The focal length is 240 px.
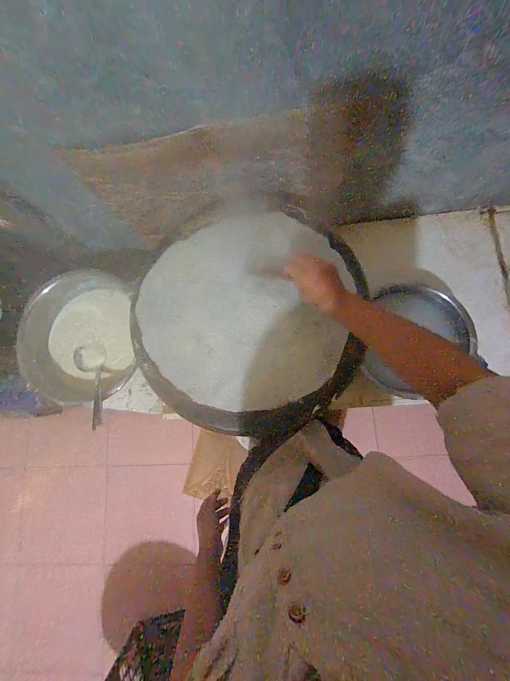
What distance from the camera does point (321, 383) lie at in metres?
0.498

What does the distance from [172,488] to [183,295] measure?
0.943m

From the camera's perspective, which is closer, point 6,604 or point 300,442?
point 300,442

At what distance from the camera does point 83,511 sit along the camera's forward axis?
2.557 ft

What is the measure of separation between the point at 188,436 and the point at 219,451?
177 mm

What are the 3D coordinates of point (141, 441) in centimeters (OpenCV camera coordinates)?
(-47.4, 42.1, 100.6)

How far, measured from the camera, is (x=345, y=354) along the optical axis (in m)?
0.506

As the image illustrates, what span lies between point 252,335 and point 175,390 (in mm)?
204

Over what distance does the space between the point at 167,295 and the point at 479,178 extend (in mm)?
873

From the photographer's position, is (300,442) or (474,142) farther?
(474,142)

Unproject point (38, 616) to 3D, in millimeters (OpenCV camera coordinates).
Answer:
(-539, 686, 598)

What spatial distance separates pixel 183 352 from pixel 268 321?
198 mm

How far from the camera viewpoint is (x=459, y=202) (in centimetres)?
71.7

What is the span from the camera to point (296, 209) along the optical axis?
57.6 centimetres

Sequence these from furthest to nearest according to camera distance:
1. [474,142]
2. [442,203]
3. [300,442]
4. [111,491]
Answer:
[111,491]
[442,203]
[474,142]
[300,442]

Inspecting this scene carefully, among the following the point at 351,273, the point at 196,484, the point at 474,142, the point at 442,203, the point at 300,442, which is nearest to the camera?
the point at 300,442

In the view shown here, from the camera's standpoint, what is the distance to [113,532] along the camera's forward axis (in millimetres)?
859

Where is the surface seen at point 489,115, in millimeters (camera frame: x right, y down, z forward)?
(538, -514, 562)

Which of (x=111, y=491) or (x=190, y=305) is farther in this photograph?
(x=111, y=491)

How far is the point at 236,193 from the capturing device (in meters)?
0.576

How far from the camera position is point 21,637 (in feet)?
1.841

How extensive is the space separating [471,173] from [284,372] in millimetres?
746

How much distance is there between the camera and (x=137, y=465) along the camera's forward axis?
0.979 metres
